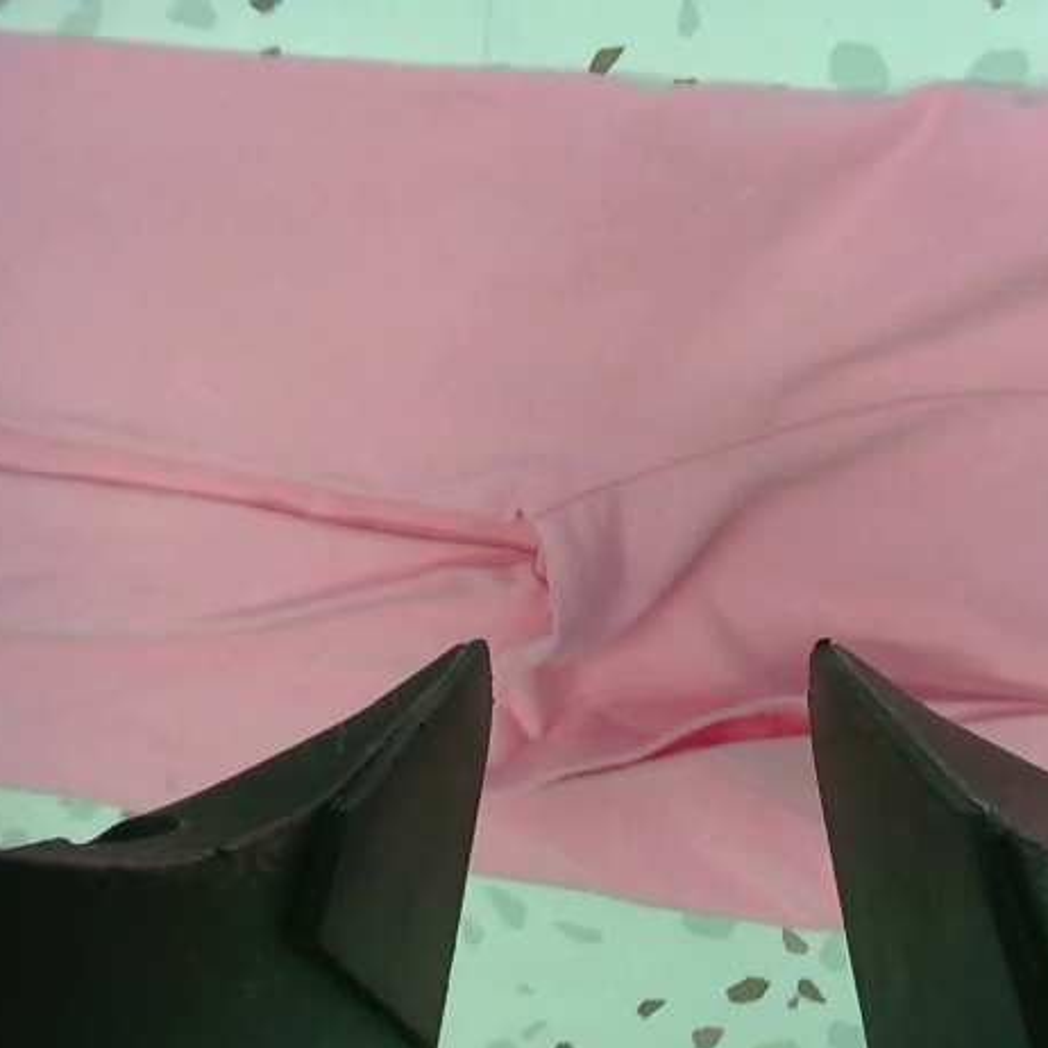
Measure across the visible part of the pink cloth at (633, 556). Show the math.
Physical span ≈ 22.6 cm
Opposite edges: (624, 892), (647, 89)
Span in the image = √((647 - 624)² + (892 - 89)²) = 803 px
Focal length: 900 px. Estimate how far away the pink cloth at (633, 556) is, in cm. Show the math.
Distance = focal length × physical span / span in the image = 900 × 22.6 / 803 = 25.3 cm
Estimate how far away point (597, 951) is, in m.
0.281
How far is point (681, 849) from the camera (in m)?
0.268
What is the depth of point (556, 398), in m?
0.243
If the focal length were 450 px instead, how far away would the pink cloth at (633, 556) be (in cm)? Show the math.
Distance = focal length × physical span / span in the image = 450 × 22.6 / 803 = 12.7 cm
